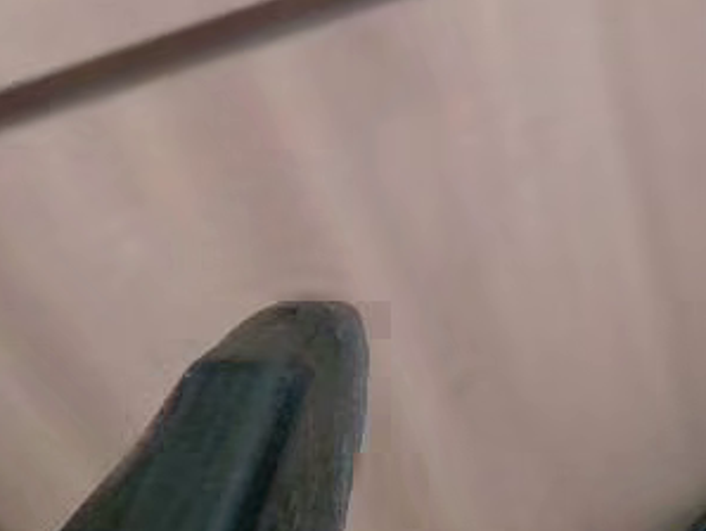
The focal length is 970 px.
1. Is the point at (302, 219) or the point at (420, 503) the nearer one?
point at (302, 219)
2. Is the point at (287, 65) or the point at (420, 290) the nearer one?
point at (287, 65)
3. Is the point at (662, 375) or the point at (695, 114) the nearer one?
point at (695, 114)
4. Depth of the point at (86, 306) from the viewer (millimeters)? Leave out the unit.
596
